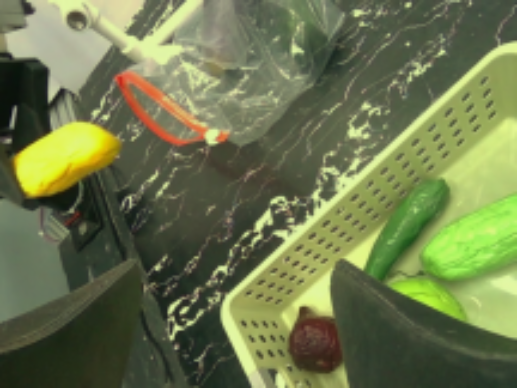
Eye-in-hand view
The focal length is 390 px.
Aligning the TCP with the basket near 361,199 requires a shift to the right.
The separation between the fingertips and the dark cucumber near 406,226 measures 8 inches.
